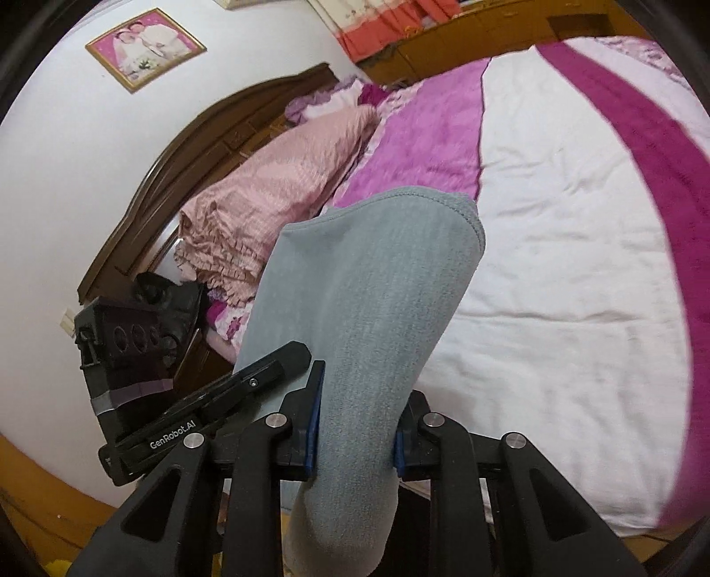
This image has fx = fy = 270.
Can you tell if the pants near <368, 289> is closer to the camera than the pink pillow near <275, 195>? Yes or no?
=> yes
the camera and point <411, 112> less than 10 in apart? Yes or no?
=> no
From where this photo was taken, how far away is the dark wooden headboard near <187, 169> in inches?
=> 38.4 in
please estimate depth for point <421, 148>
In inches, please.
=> 23.3 in
